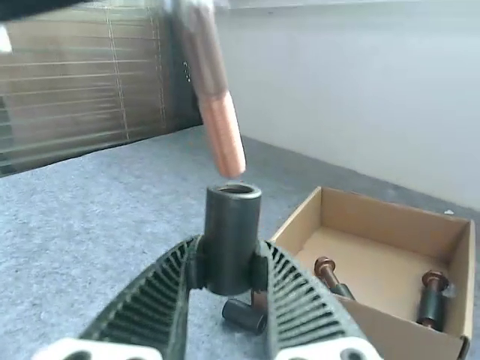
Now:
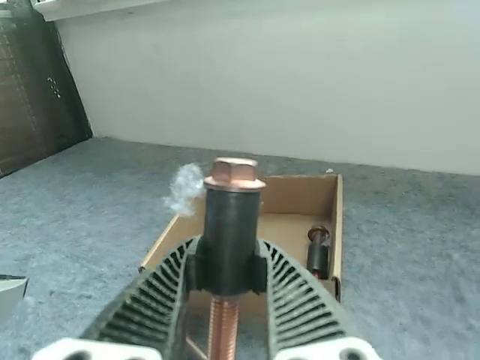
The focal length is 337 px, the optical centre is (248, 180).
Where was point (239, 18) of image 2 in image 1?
[387, 33]
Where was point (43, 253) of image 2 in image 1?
[157, 221]
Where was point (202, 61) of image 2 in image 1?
[333, 70]
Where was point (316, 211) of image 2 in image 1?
[432, 253]
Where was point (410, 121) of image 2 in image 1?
out of view
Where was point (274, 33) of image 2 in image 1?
[422, 53]
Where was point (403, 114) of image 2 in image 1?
out of view
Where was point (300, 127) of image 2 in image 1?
[425, 156]
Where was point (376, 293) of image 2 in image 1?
out of view
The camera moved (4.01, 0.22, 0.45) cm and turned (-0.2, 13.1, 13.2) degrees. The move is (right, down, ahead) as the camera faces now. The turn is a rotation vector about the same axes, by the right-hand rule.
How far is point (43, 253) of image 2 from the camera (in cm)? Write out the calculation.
Same point in image 1: (157, 221)
Lens distortion: small
Without the rotation = (157, 221) rotated by (0.2, -13.1, -13.2) degrees = (81, 254)
Disparity in x = 81 - 43 = 38 px
Pixels from centre = 81 - 248 = -167 px
Depth = (focal length * move right - pixels from centre * move ahead) / disparity = (337 * 4.01 - (-167) * 0.45) / 38 = (1351.37 - (-75.15)) / 38 = 1426.52 / 38 = 37.5 cm
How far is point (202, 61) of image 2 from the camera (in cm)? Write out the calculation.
Same point in image 1: (333, 70)
Lens distortion: small
Without the rotation = (333, 70) rotated by (0.2, -13.1, -13.2) degrees = (228, 64)
Disparity in x = 228 - 202 = 26 px
Pixels from centre = 228 - 248 = -20 px
Depth = (focal length * move right - pixels from centre * move ahead) / disparity = (337 * 4.01 - (-20) * 0.45) / 26 = (1351.37 - (-9)) / 26 = 1360.37 / 26 = 52.3 cm
